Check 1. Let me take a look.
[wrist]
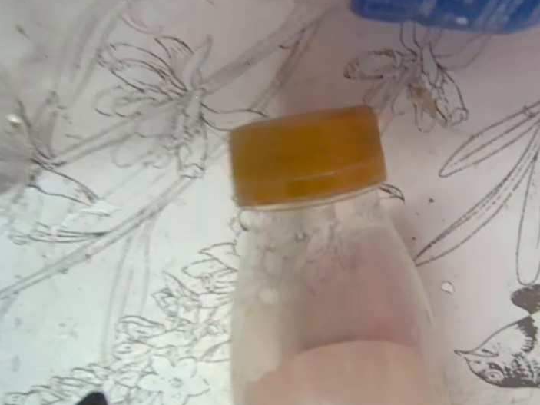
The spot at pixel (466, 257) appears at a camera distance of 169mm.
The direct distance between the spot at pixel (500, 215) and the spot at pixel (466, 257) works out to 17mm.
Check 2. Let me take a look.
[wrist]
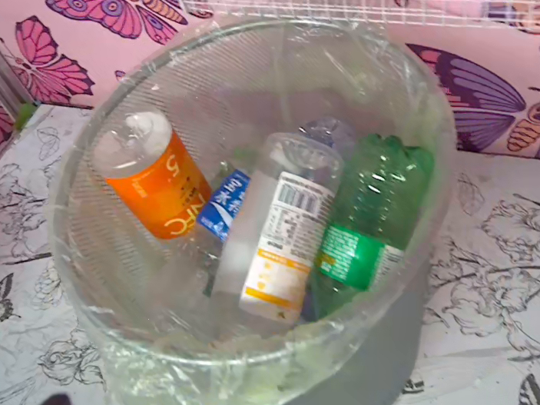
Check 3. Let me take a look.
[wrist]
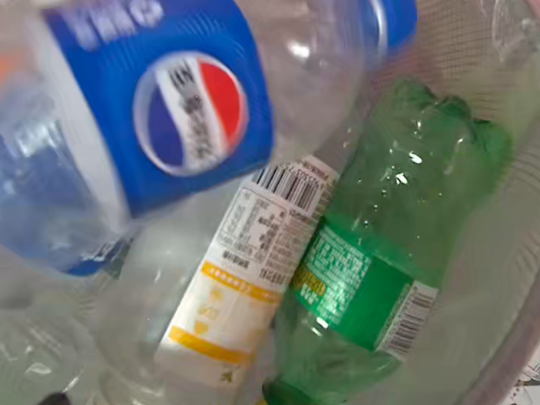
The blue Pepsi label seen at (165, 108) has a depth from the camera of 174mm.
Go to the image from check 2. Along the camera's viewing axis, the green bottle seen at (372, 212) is 341mm out.
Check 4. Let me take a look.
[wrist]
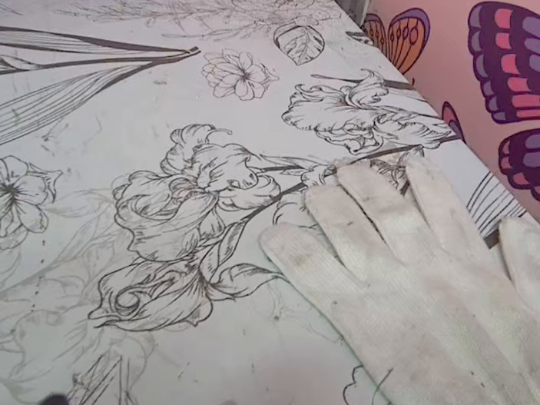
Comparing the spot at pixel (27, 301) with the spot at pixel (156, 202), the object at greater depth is the spot at pixel (156, 202).
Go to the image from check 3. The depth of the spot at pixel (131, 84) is 169mm.
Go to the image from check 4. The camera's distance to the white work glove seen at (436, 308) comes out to 262mm.
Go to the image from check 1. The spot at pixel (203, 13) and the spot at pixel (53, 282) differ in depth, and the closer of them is the spot at pixel (203, 13).
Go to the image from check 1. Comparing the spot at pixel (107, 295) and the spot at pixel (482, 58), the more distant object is the spot at pixel (107, 295).
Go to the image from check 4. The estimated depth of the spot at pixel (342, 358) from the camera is 245mm.
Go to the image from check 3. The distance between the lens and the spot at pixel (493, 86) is 204mm.
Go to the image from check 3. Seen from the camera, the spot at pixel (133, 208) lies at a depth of 183mm.
